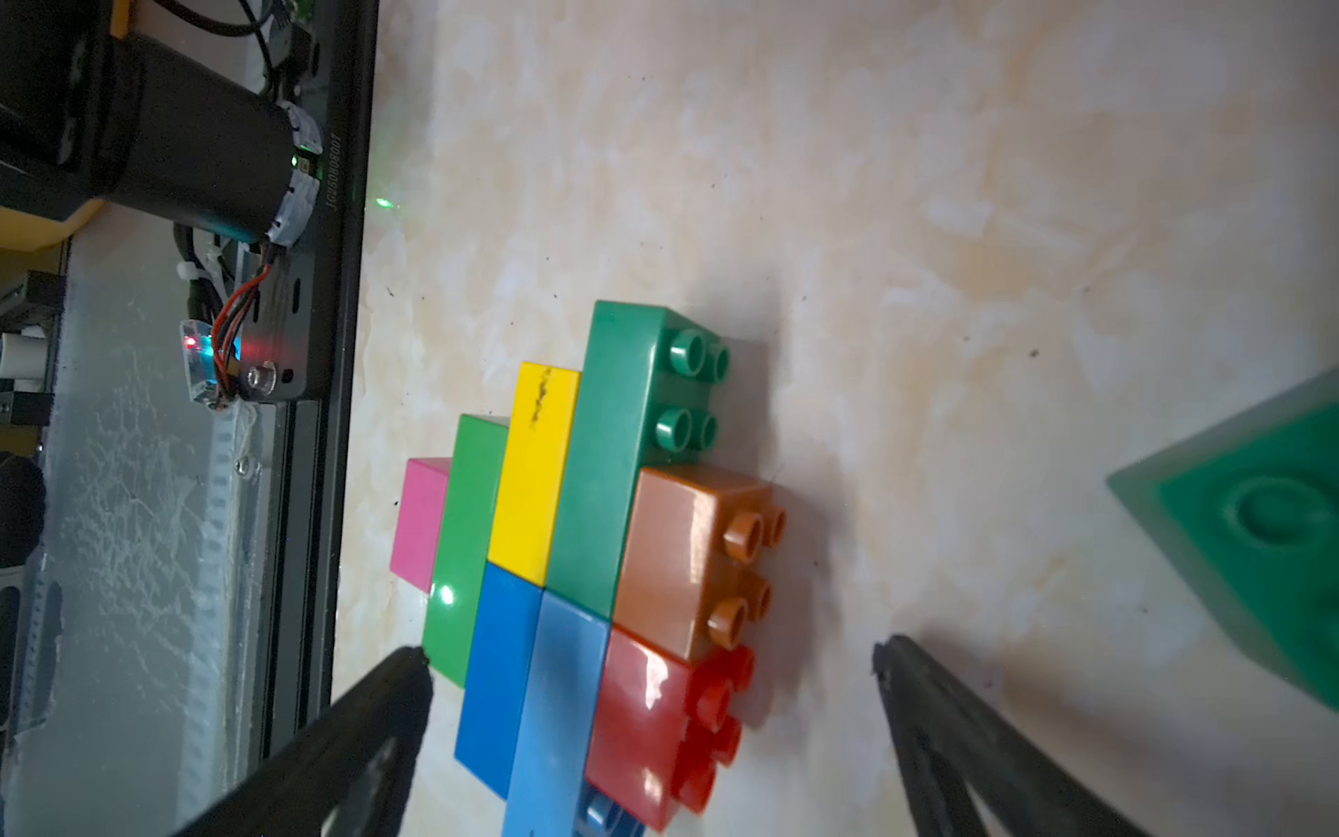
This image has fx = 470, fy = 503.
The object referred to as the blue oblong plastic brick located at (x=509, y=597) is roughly 47mm long.
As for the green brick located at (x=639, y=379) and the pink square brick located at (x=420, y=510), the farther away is the pink square brick.
